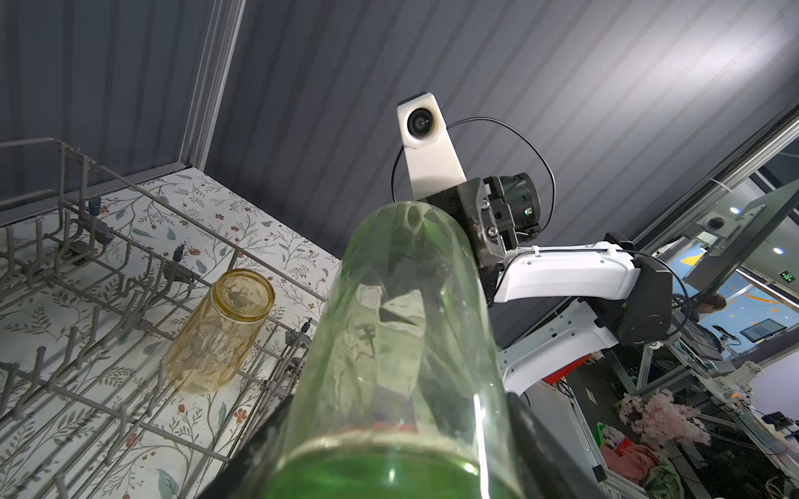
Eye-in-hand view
[INFO] the amber tumbler est. width (centimeters): 7
[INFO] 3D distance between the amber tumbler seen at (203, 359) and the dish rack seen at (70, 262) (centimeters): 22
[INFO] farther from lens, the amber tumbler or the dish rack: dish rack
[INFO] the amber tumbler end-to-end length (centimeters): 15
